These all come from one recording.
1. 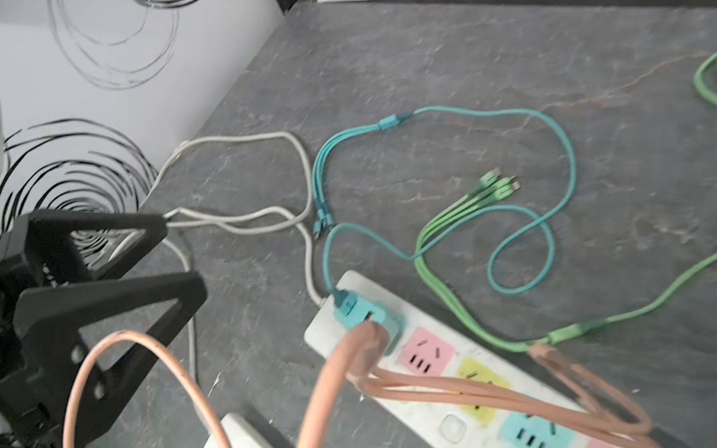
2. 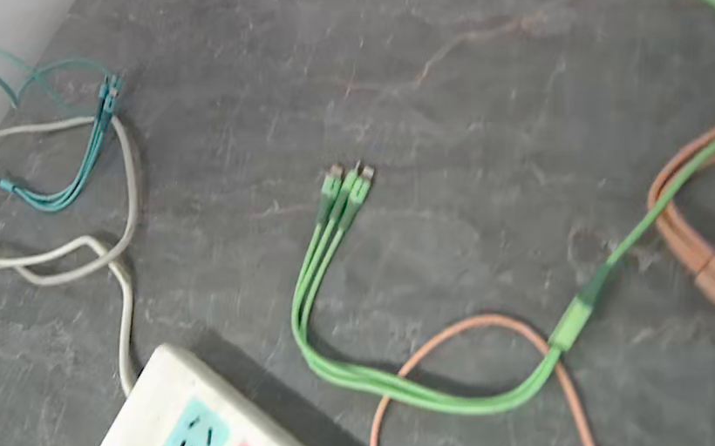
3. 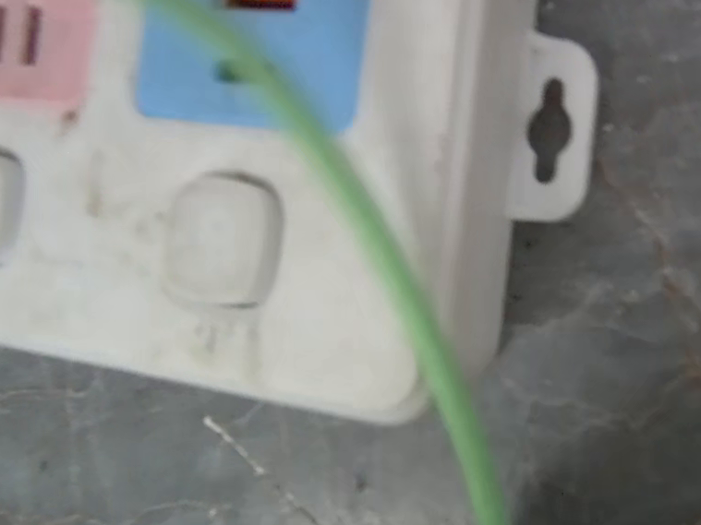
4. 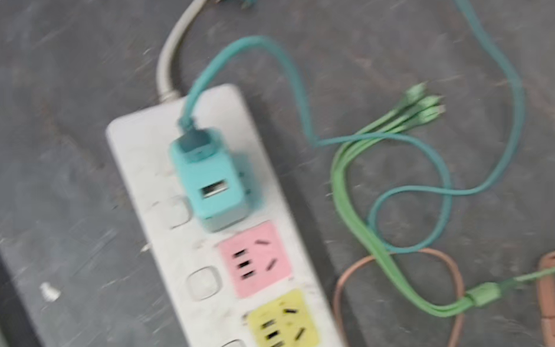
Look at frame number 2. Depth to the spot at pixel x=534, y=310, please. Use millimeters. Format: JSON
{"answer_mm": 300}
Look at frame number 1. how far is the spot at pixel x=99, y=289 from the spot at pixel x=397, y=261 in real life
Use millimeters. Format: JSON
{"answer_mm": 299}
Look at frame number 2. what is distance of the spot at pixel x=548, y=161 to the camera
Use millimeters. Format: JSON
{"answer_mm": 328}
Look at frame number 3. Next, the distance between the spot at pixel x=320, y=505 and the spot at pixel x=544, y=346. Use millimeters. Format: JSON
{"answer_mm": 48}
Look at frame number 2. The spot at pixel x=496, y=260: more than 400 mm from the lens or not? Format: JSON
{"answer": false}
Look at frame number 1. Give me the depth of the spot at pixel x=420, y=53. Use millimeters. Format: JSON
{"answer_mm": 552}
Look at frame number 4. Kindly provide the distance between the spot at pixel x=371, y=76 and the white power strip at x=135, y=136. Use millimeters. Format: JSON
{"answer_mm": 173}
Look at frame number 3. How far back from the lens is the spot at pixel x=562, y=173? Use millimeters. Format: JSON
{"answer_mm": 92}
